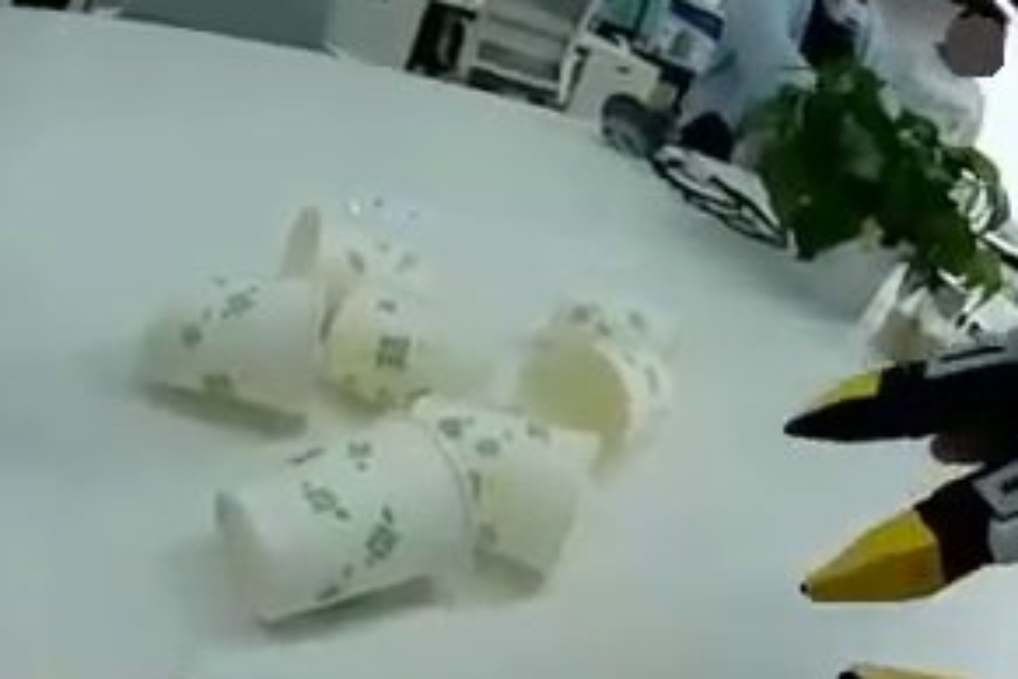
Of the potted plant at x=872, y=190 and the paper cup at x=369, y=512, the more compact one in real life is the paper cup.
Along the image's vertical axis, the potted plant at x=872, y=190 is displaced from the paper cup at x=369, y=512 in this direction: up.
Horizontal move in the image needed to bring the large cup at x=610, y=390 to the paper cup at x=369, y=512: left.
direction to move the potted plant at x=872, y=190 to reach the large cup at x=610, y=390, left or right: left
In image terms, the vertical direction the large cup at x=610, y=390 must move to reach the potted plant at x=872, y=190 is up.
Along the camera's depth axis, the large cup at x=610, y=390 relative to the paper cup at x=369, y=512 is farther.
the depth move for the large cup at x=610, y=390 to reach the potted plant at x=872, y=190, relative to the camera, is farther
